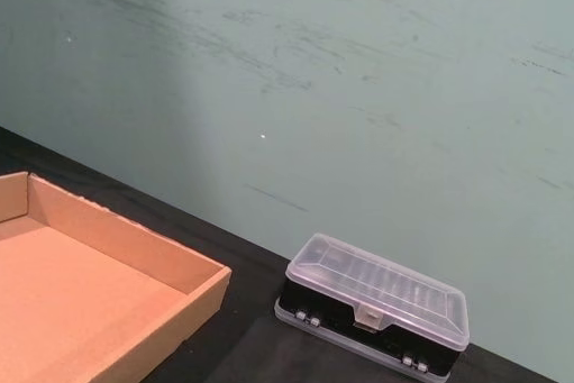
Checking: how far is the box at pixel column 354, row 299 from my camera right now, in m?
Close to 0.347 m.
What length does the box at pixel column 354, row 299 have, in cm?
About 15.1 cm.
